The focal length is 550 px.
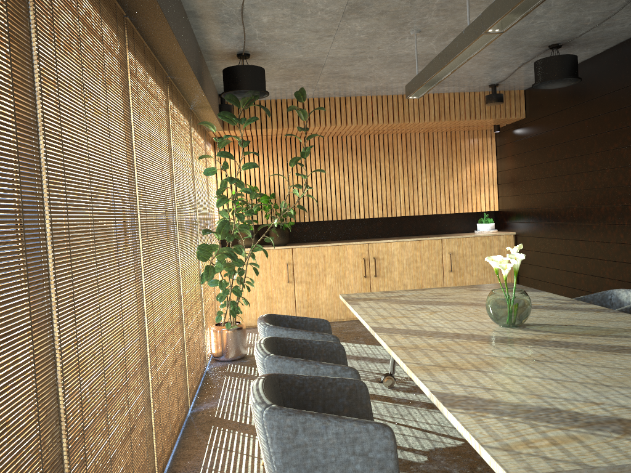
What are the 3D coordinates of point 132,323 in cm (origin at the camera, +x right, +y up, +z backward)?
(-106, -51, -318)

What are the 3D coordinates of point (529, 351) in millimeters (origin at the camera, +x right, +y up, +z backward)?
(1183, -638, -3019)

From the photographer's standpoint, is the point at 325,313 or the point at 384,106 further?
the point at 325,313

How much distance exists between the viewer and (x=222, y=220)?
639 centimetres

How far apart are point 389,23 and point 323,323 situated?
2.83 metres

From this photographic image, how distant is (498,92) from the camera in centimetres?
841

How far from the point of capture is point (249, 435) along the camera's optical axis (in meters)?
4.41

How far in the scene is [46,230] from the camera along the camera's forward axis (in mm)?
2019

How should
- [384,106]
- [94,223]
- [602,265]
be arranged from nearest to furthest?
[94,223], [602,265], [384,106]

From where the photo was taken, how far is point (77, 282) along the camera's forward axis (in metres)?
2.31

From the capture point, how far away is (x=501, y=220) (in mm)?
9575

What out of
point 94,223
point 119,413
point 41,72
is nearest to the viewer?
point 41,72

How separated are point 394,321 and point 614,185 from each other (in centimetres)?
396

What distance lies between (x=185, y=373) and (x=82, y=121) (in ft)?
9.72

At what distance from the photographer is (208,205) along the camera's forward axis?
770cm

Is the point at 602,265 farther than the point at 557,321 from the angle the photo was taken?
Yes

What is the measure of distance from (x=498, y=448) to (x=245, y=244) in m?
7.22

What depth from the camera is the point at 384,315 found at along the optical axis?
4.30 m

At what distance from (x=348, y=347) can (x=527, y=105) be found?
4647 millimetres

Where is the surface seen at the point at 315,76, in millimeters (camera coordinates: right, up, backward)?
(4, 2023, -6913)

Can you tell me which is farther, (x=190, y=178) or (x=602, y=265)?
(x=602, y=265)

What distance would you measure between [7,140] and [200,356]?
4.50 m

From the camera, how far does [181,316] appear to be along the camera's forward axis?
4871mm
